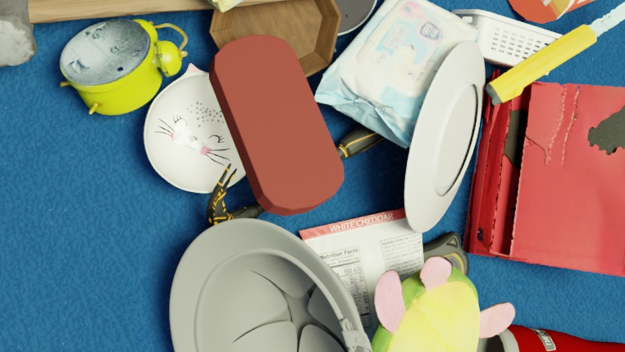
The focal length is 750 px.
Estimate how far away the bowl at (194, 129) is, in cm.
74.0
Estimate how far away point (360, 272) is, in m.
0.78
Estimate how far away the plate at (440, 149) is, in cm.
79.3
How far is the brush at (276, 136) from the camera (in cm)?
70.7
